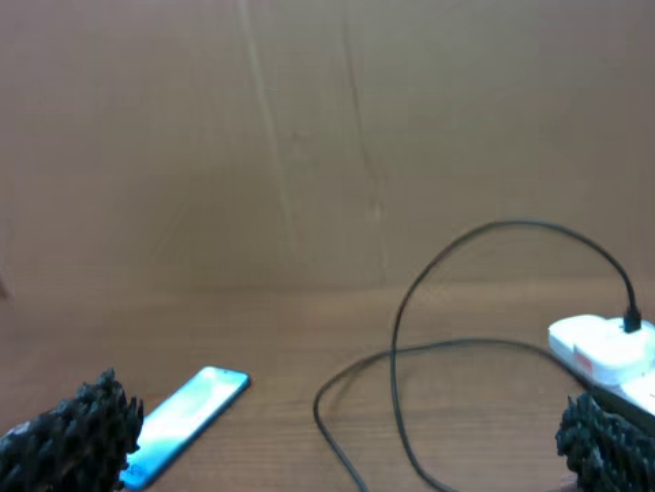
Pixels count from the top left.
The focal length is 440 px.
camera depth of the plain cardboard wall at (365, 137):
61.2 cm
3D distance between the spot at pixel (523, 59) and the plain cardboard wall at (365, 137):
22.0 cm
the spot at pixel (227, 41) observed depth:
62.7 cm
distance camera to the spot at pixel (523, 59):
51.3 cm
